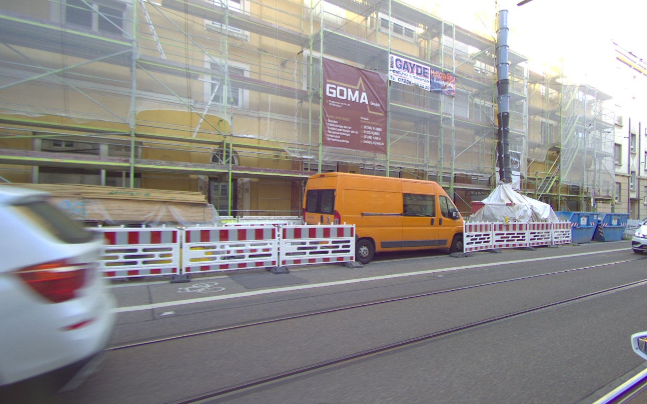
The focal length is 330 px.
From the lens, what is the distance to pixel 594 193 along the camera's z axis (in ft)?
75.9

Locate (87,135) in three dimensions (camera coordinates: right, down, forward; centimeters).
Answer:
(-633, -176, 879)

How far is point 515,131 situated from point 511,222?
7280mm

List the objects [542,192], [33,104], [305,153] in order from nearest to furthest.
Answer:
[33,104] < [305,153] < [542,192]

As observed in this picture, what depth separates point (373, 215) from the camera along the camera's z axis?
926cm

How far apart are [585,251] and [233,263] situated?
39.8 feet

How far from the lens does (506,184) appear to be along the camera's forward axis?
15.2 metres

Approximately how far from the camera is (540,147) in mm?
22699

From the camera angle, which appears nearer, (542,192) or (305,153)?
(305,153)

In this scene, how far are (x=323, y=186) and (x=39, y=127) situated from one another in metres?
7.74

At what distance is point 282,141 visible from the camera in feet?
35.5

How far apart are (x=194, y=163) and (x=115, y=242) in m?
9.66

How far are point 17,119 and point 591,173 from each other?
2942 cm

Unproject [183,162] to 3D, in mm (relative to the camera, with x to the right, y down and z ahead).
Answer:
(-4039, -1147, 9417)

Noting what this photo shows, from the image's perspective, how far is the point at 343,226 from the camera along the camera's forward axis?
28.7 feet

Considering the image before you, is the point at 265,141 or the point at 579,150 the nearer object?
the point at 265,141

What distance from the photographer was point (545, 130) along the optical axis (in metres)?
23.5

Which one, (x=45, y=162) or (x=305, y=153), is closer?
(x=45, y=162)

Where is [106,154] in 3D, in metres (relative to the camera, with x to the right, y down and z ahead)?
(-6.88, -1.51, 10.40)

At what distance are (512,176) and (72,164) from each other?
1871 cm

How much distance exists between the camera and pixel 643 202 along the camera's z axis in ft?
107

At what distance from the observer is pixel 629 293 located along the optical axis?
602 centimetres

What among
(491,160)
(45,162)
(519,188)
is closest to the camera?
(45,162)
